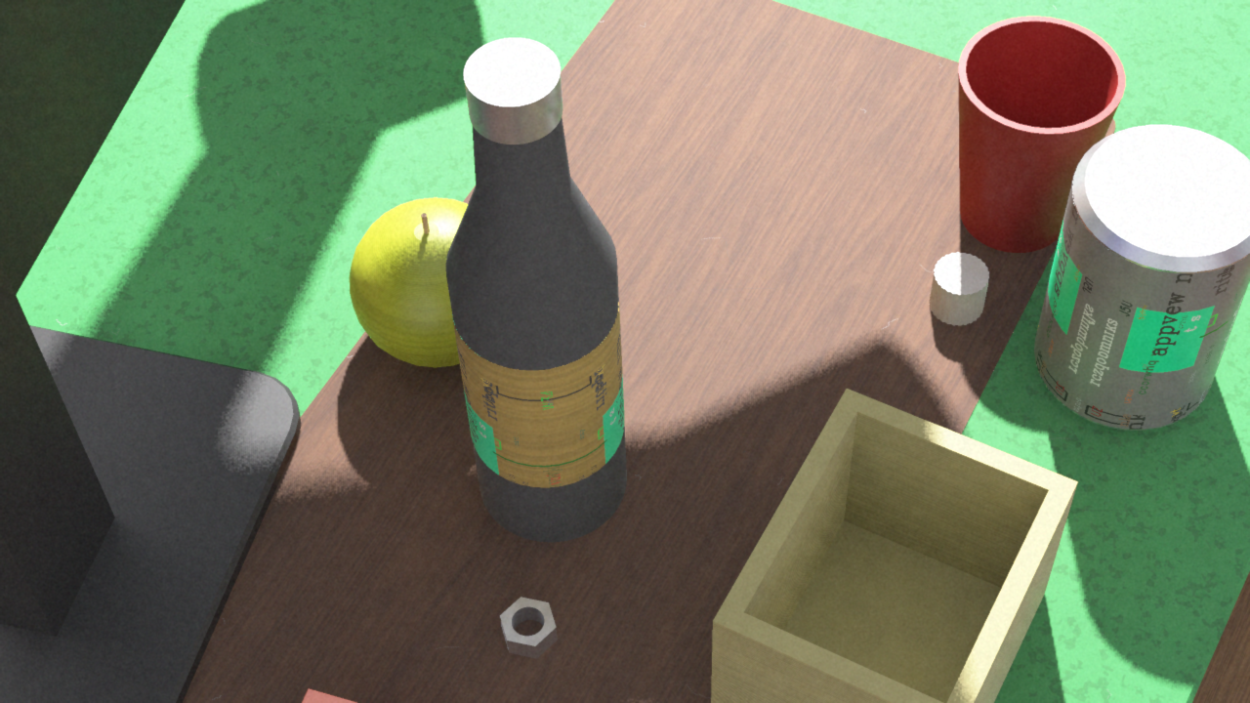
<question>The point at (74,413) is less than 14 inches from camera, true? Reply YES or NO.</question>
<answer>NO</answer>
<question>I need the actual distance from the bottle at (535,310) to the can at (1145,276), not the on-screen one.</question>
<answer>9.1 inches</answer>
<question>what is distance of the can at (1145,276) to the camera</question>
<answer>28.0 inches</answer>
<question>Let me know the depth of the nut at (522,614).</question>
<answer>29.2 inches</answer>
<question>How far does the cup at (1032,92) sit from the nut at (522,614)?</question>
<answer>12.6 inches</answer>
